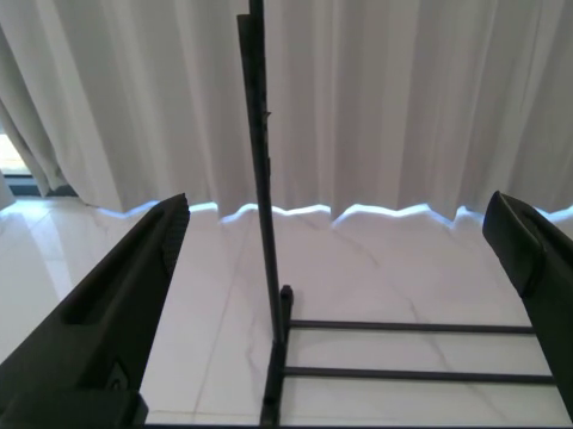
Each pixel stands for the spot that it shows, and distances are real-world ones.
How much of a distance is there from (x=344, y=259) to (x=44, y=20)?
3.853ft

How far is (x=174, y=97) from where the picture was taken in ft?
4.229

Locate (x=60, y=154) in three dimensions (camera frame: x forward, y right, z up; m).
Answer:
(1.476, -0.838, 0.224)

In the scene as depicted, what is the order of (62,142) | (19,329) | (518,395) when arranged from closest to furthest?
(518,395), (19,329), (62,142)

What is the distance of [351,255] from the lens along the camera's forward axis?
4.157ft

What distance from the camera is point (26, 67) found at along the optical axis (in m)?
1.303

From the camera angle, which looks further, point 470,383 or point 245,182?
point 245,182

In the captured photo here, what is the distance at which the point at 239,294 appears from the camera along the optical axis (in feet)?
3.744

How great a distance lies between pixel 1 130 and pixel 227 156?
34.59 inches

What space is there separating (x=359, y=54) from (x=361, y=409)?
3.224ft

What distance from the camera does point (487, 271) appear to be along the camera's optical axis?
1170 millimetres

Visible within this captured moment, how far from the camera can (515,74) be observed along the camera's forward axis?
114.8 centimetres

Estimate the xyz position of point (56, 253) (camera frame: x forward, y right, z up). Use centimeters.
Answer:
(133.9, -77.2, -13.2)

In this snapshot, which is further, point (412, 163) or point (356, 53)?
point (412, 163)

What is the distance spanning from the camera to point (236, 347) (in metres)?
0.983

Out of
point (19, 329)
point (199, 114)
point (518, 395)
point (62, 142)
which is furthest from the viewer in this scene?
point (62, 142)

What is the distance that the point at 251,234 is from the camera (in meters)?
1.388

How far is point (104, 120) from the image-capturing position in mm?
1345

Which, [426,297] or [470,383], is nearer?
[470,383]

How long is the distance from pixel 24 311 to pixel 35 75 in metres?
0.769

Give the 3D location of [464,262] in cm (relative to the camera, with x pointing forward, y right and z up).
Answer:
(120.7, 57.4, -15.6)

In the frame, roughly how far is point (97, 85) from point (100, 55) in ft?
0.311

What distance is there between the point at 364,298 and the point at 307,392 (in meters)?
0.339
